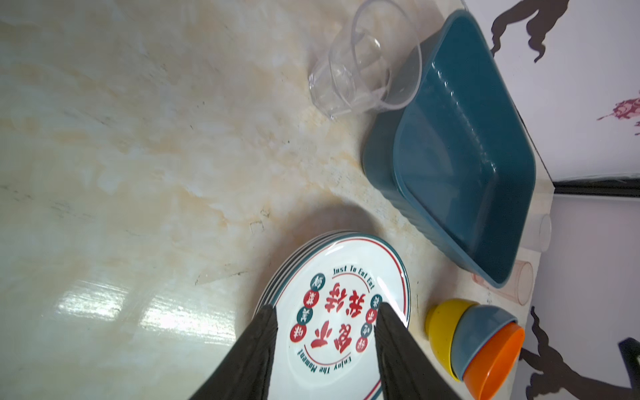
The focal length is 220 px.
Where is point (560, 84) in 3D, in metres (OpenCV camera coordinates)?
(0.532, -0.222, 0.497)

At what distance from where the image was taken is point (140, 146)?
17.6cm

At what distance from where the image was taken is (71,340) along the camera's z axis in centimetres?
16.0

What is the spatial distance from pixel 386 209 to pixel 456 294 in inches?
10.12

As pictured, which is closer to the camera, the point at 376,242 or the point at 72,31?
the point at 72,31

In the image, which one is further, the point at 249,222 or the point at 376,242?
the point at 376,242

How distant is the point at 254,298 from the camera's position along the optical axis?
227mm

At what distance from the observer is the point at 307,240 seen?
256mm

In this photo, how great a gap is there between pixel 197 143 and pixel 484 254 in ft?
1.605

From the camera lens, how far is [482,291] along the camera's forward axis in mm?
484

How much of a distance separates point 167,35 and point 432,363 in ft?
1.856

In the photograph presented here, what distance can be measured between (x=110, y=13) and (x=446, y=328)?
1.615 feet

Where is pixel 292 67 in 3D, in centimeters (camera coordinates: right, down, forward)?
(-3.1, -12.3, 23.8)

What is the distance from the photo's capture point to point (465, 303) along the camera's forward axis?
347 millimetres

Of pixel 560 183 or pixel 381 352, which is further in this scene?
pixel 560 183

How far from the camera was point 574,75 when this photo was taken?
1.553 ft

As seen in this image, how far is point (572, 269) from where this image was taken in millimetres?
646
